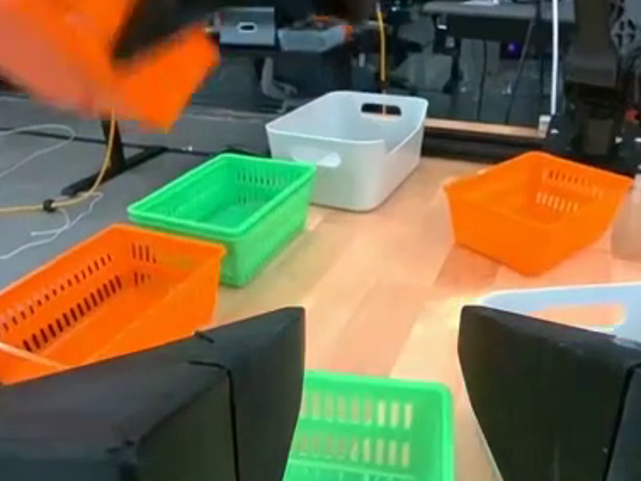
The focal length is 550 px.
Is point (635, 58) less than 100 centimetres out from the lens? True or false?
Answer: true
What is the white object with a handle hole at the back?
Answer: A plastic storage bin
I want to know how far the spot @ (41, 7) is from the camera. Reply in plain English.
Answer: 21.3 centimetres or so.
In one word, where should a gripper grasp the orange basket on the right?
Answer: Rim
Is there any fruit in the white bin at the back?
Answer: No, none is visible.
